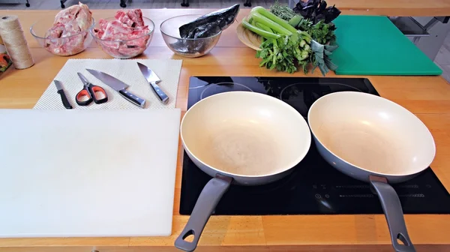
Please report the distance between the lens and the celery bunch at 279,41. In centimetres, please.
119.2
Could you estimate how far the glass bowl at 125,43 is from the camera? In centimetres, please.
123.4
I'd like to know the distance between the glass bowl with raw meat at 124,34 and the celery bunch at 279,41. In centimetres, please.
53.1
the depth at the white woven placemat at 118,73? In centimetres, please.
119.1
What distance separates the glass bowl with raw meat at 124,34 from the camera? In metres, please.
1.256
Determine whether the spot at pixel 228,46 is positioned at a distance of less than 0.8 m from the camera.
nope
